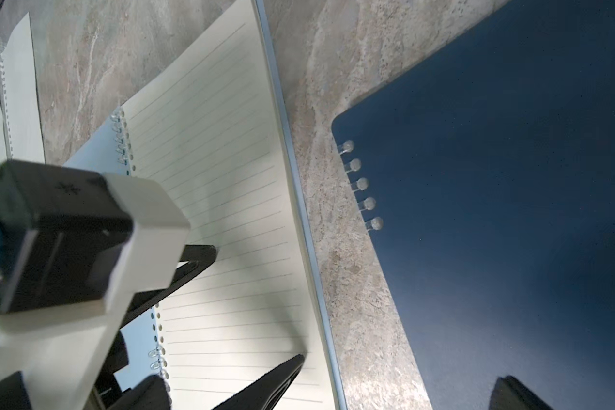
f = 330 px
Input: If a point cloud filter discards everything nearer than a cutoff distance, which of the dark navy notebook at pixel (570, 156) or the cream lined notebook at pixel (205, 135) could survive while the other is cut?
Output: the cream lined notebook
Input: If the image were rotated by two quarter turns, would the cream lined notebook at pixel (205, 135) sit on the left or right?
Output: right
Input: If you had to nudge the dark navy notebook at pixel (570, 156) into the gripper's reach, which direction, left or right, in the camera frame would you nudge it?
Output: left
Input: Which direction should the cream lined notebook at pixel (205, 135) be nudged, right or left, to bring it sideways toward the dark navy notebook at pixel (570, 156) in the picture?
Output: right
